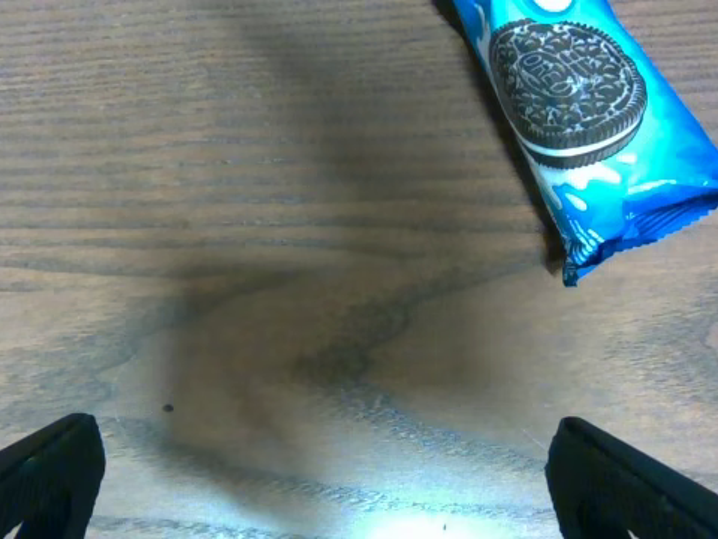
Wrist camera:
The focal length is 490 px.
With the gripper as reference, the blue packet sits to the right.
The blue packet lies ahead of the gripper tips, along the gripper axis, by 5.5 cm.
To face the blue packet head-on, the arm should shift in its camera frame up.
